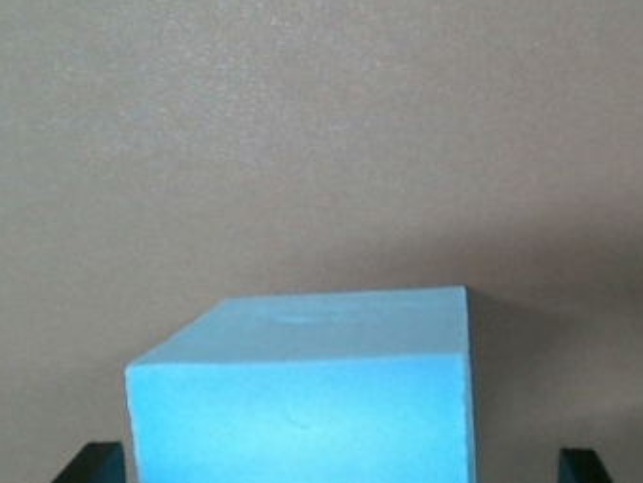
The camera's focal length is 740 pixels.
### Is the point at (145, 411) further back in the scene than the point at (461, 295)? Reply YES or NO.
NO

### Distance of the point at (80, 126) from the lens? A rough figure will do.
The camera is 0.20 m from the point at (80, 126).

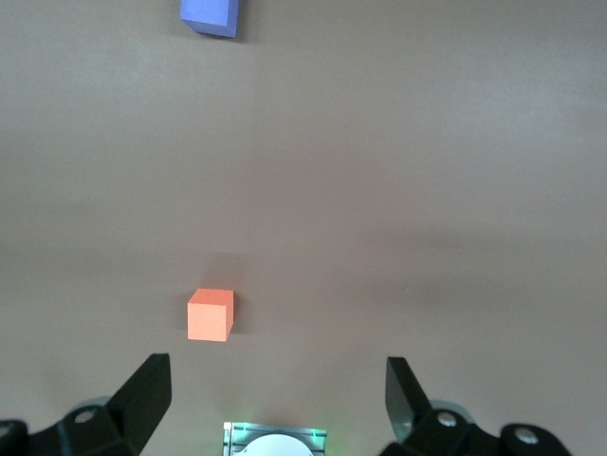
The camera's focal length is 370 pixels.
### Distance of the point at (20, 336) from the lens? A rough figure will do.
The camera is 0.64 m from the point at (20, 336).

